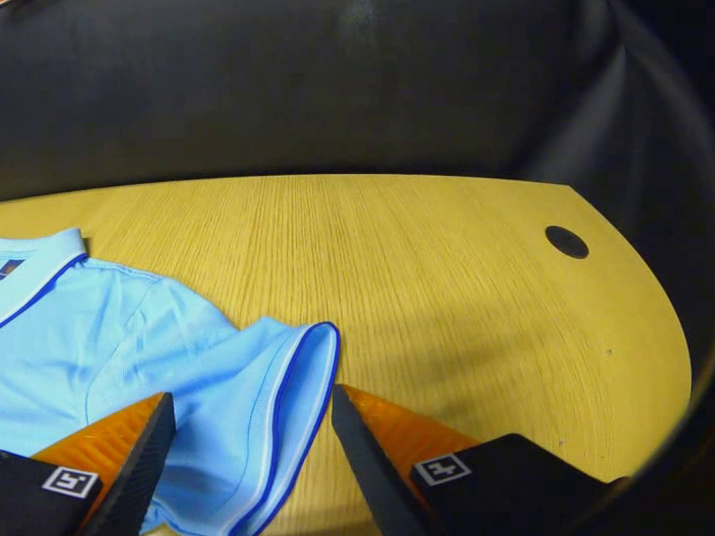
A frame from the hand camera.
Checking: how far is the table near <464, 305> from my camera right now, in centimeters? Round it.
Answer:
24 cm
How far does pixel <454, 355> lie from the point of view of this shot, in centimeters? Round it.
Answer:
20 cm
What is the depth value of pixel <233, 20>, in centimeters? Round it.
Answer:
22 cm
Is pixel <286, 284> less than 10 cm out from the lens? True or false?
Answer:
false
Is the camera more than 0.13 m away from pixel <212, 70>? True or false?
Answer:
true
